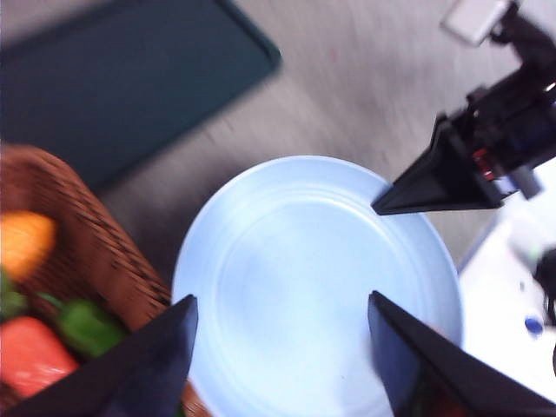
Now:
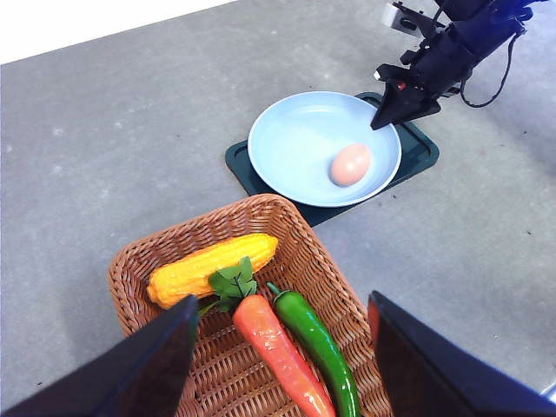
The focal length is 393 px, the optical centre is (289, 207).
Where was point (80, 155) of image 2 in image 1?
out of view
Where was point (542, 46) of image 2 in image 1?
out of view
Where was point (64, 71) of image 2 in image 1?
out of view
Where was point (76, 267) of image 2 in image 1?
out of view
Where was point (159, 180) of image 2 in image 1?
out of view
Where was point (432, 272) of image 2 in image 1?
hidden
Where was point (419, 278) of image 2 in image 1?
hidden
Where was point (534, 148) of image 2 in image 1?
[389, 43]
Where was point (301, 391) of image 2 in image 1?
out of view
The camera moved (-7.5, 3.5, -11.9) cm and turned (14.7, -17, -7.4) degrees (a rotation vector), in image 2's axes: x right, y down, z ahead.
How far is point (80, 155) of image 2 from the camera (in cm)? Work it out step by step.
In image 1: out of view, so can't triangulate
Depth by eye ≈ 54.7 cm
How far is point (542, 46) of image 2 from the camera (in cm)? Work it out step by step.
In image 1: out of view, so can't triangulate
Depth by eye ≈ 76.0 cm
